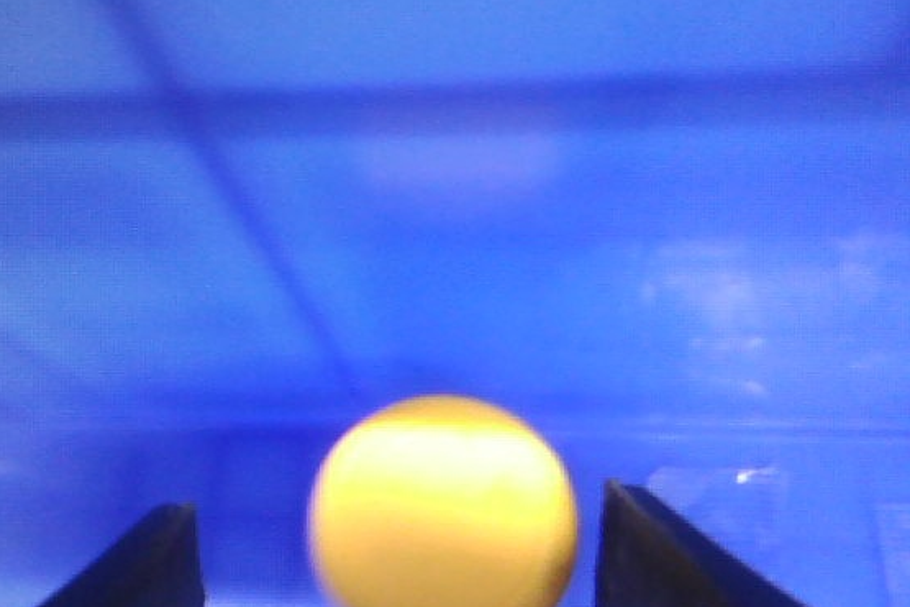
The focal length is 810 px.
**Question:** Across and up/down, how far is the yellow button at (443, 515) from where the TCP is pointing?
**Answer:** right by 0.6 centimetres; up by 0.4 centimetres

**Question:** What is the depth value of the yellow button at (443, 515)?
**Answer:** 11.9 centimetres

